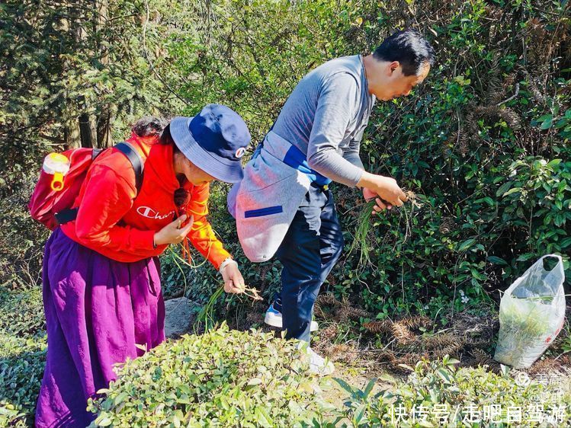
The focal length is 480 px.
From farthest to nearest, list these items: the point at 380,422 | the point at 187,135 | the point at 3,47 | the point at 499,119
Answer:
the point at 3,47 → the point at 499,119 → the point at 187,135 → the point at 380,422

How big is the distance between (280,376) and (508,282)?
230 centimetres

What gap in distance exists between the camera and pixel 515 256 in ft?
11.1

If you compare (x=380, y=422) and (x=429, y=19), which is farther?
(x=429, y=19)

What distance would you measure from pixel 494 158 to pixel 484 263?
2.32 feet

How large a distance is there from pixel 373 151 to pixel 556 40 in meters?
1.35

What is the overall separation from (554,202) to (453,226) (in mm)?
627

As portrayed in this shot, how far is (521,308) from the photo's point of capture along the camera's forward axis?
265 centimetres

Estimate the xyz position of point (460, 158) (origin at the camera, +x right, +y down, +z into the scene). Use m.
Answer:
(1.18, -0.38, 3.29)

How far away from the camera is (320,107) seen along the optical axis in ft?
7.38

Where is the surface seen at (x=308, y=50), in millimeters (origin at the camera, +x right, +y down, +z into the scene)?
(190, -1356, 4019)

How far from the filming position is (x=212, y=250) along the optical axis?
2.44 meters

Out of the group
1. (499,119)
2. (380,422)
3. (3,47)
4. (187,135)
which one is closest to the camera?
(380,422)

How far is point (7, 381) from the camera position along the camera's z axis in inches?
102

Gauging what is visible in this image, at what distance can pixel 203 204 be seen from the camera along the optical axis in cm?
240

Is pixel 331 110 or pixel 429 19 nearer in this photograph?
pixel 331 110

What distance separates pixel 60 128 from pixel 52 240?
127 inches

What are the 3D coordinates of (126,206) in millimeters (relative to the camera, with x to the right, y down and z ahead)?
(-676, -31, 2069)

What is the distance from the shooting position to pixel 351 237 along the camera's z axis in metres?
3.66

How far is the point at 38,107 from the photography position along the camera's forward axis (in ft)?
14.7

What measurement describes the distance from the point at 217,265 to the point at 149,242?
0.40 meters

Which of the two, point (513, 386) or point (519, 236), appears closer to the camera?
point (513, 386)

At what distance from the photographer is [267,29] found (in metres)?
4.28
